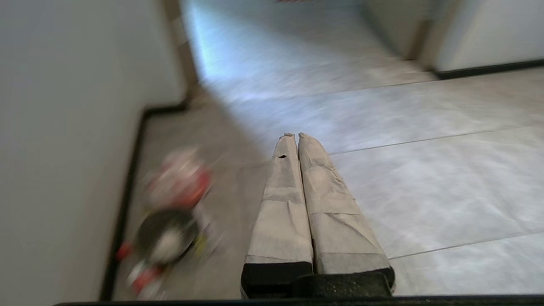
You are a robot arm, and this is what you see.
Input: Which one's nearer, pixel column 227, row 263 or pixel column 493, row 21?
Output: Of pixel column 227, row 263 and pixel column 493, row 21, the one in front from the camera's view is pixel column 227, row 263.
Input: Report the point-to-point distance between pixel column 230, row 103 and pixel column 493, row 21.
Output: The segment joining pixel column 230, row 103 and pixel column 493, row 21 has a length of 119.0 cm.
Input: Along the viewing direction, how far away is pixel column 509, row 43?
Output: Pixel column 509, row 43 appears at a camera distance of 127.1 cm.
